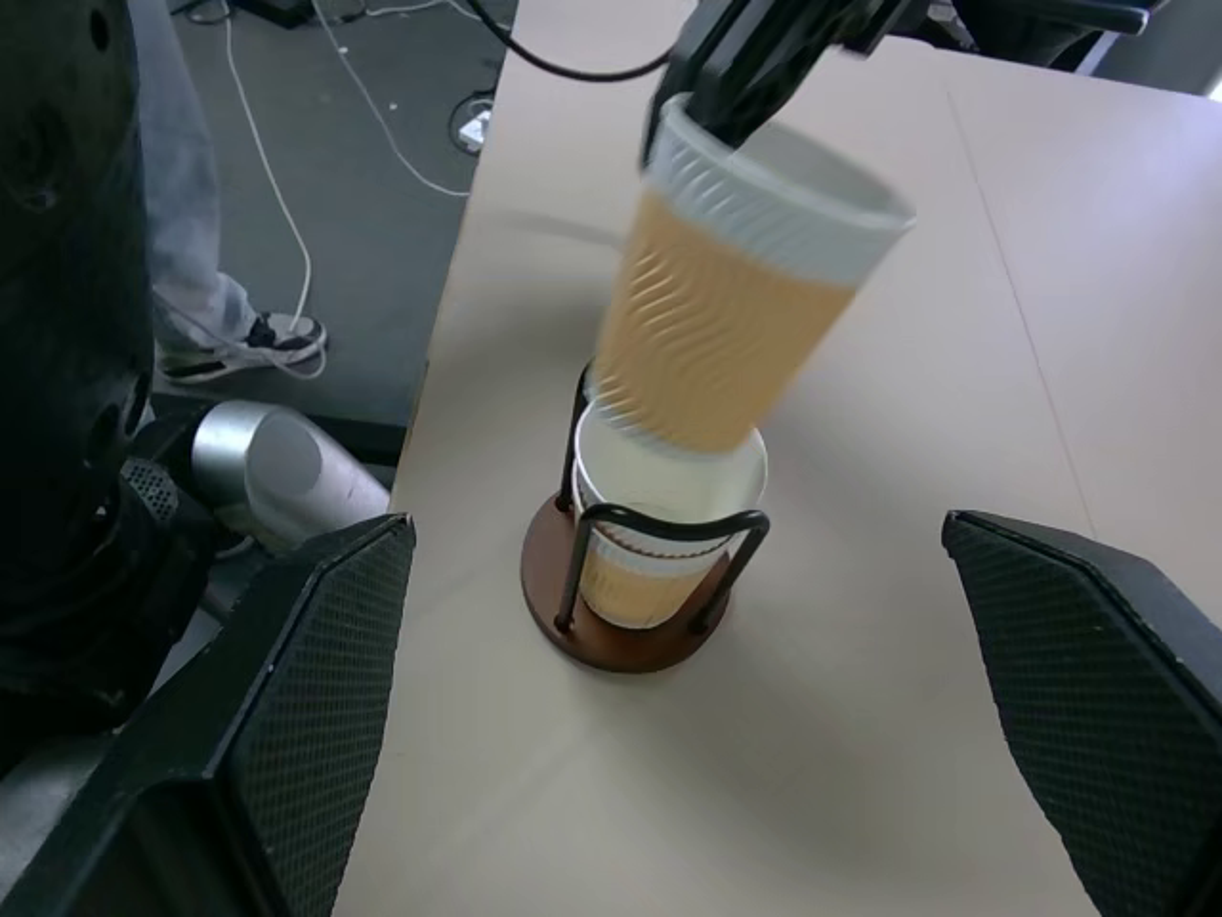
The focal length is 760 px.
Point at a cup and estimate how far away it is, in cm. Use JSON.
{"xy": [757, 239], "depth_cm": 17.3}
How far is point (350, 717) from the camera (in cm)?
7.8
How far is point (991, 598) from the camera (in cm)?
9.3
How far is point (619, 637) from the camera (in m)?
0.348
